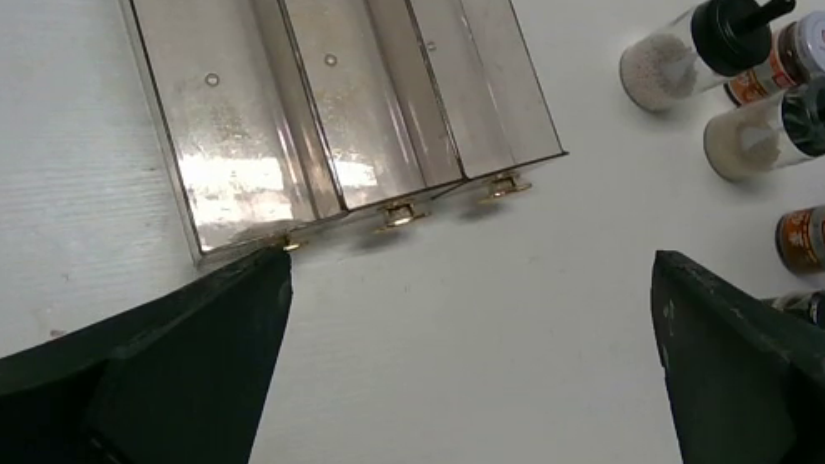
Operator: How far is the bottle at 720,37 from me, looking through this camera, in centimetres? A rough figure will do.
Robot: 48
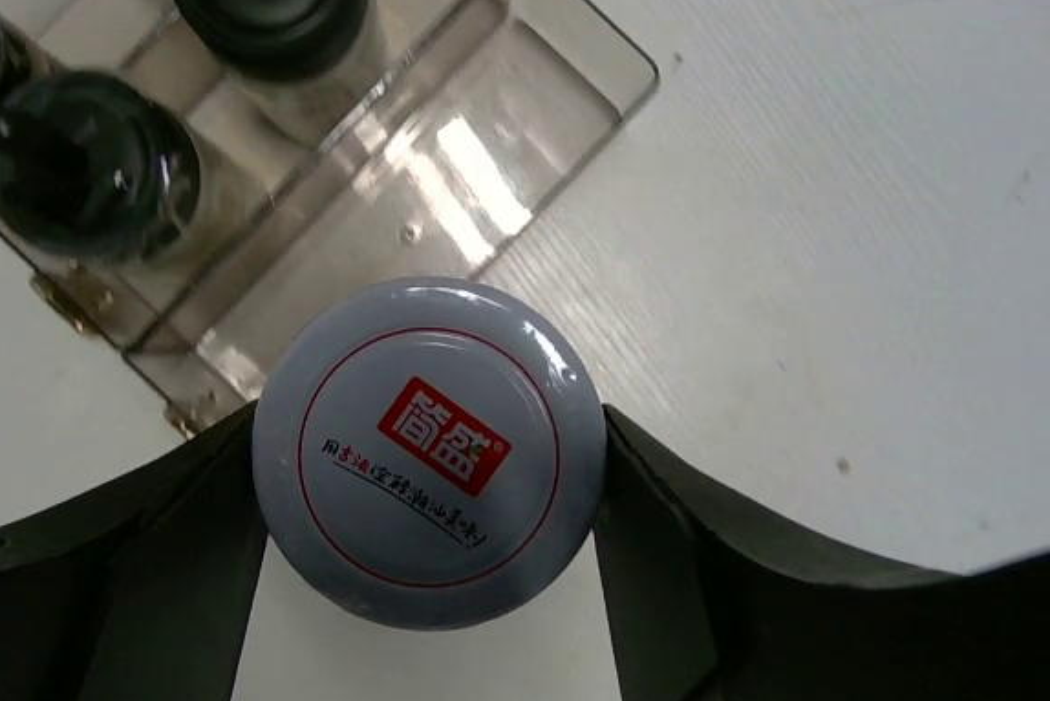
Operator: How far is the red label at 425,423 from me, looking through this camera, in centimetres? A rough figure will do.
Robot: 12
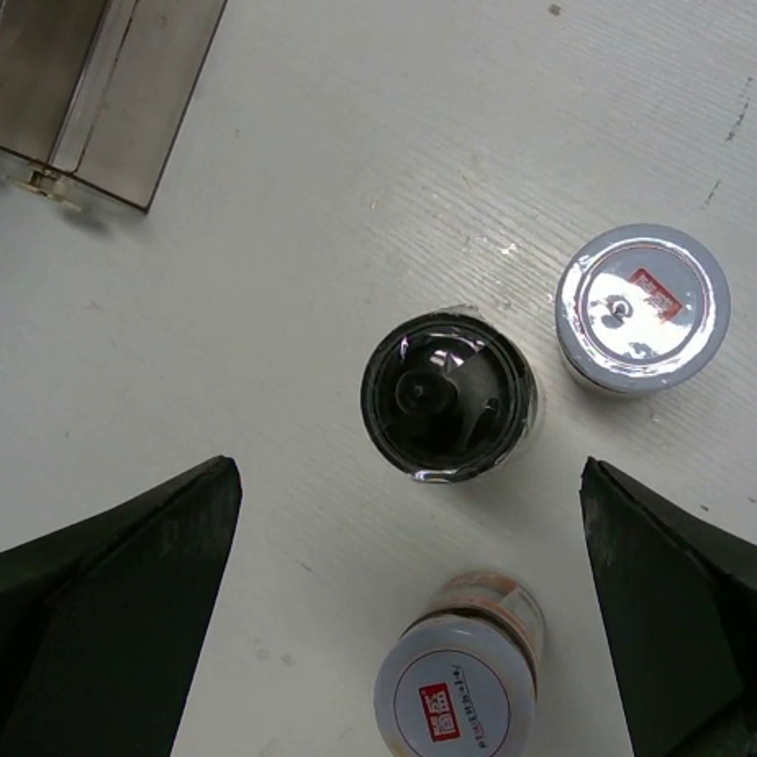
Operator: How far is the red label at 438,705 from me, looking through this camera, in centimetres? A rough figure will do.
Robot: 24
